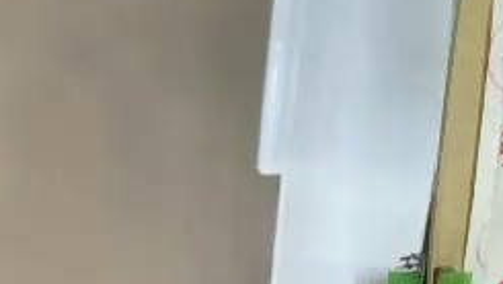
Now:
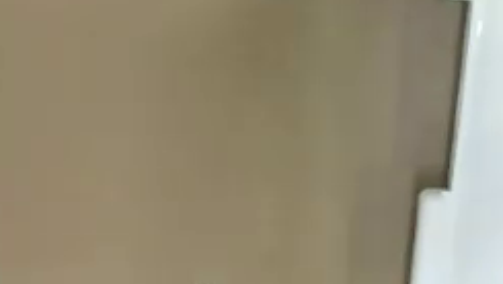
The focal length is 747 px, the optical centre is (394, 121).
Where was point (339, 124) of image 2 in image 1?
[185, 255]
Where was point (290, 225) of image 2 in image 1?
out of view
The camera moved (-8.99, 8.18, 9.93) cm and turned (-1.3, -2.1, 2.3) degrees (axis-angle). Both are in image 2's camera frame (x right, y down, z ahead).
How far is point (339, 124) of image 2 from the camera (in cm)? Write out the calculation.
In image 1: (185, 255)
Lens distortion: too large to triangulate
Depth by eye ≈ 38.5 cm
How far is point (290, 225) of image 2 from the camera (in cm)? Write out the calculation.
In image 1: out of view, so can't triangulate
Depth by eye ≈ 39.8 cm
